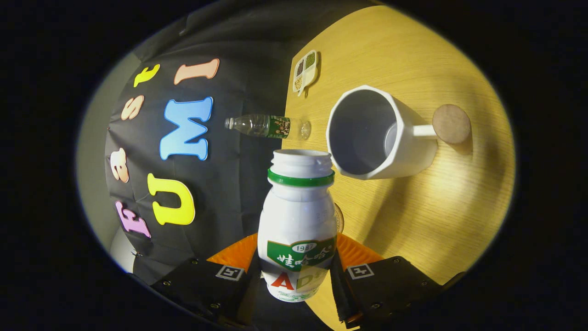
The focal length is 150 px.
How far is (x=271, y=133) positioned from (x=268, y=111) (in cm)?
35.7

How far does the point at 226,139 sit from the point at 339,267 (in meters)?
0.660

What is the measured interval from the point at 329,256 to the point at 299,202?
57mm

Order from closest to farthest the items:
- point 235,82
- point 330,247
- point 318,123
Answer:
point 330,247 < point 318,123 < point 235,82

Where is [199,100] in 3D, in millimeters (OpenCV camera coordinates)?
(-457, -373, 505)

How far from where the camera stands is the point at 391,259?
0.217ft

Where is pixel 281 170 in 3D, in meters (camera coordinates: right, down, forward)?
(-0.009, 0.000, 0.084)

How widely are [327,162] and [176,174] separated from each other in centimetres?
73.3

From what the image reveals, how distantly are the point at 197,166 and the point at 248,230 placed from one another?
0.442 metres

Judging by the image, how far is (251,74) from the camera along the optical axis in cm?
55.5

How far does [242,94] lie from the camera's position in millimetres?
569

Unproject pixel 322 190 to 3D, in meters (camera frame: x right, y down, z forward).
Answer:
(0.014, 0.013, 0.087)

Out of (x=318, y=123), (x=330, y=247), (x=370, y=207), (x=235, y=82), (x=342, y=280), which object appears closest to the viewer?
(x=342, y=280)

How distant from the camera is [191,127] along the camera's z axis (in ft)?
1.719

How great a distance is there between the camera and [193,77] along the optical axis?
0.455 m

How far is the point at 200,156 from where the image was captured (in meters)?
0.562

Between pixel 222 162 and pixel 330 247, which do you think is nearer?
pixel 330 247

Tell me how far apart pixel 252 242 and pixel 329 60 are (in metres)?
0.478

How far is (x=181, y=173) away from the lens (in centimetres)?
53.8

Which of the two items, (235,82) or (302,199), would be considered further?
(235,82)

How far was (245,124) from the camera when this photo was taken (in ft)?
1.042

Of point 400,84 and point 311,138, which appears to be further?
point 311,138

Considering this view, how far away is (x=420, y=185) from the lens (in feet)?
0.471
